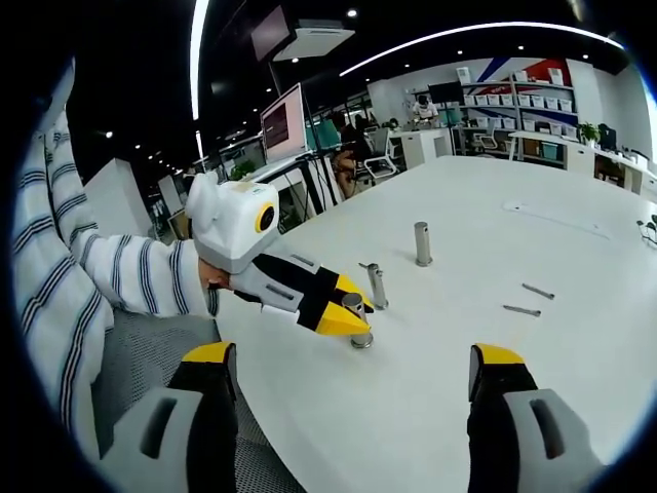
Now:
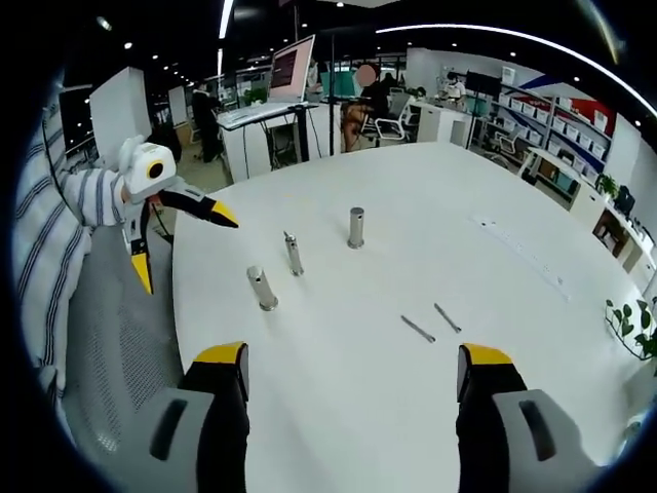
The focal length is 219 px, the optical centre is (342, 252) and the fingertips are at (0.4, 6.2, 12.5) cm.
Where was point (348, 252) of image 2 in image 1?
[421, 271]
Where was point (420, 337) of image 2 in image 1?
[527, 315]
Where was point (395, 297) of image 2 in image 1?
[485, 291]
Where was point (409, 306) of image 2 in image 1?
[501, 294]
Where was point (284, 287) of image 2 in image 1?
[376, 321]
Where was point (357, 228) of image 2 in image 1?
[424, 243]
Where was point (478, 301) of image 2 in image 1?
[551, 267]
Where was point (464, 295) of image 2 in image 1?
[538, 267]
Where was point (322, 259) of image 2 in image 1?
[401, 284]
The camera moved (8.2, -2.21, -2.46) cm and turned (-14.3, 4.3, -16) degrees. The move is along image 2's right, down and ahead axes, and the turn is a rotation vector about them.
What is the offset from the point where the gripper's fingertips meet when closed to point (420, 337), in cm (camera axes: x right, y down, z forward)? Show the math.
In image 1: (527, 315)
Lens distortion: too large to triangulate
Depth ≈ 23.4 cm
Right of the camera ≈ 9.3 cm
Down from the camera ≈ 10.1 cm
From the fingertips = (right, down, depth) - fingertips = (9.3, 10.1, 23.4) - (0.4, 6.2, 12.5) = (8.9, 3.9, 10.9) cm
Between the fingers? no
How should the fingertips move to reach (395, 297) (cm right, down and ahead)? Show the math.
In image 1: (485, 291)
Lens distortion: too large to triangulate
Depth ≈ 27.6 cm
Right of the camera ≈ 7.0 cm
Down from the camera ≈ 5.9 cm
From the fingertips = (right, down, depth) - fingertips = (7.0, 5.9, 27.6) - (0.4, 6.2, 12.5) = (6.6, -0.3, 15.1) cm
Between the fingers? no
